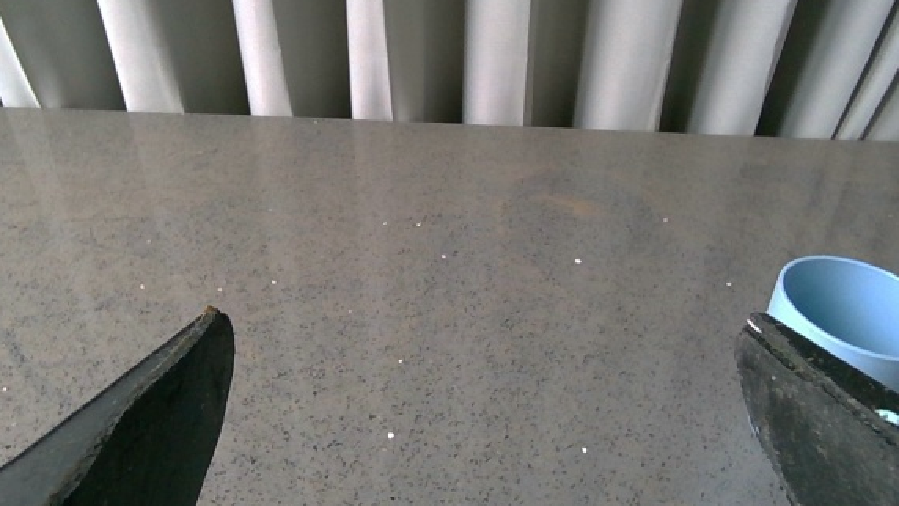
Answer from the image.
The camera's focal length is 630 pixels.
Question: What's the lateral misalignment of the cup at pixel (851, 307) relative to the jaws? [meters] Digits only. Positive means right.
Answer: 0.229

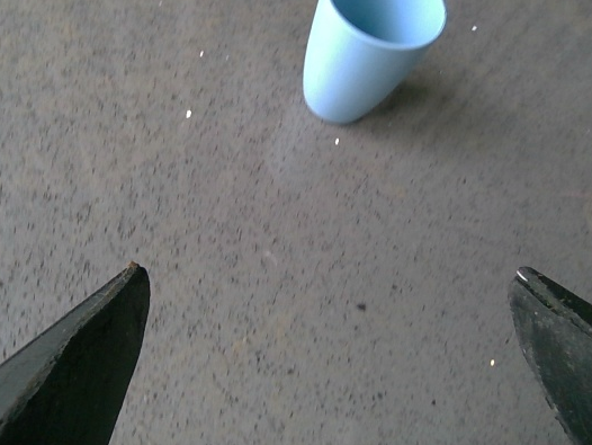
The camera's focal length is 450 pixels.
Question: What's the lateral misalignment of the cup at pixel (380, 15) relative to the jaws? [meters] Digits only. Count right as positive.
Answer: 0.059

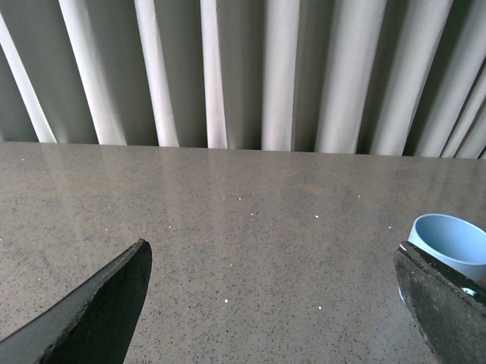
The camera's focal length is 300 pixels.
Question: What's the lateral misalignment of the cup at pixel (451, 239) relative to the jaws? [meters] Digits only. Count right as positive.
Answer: 0.229

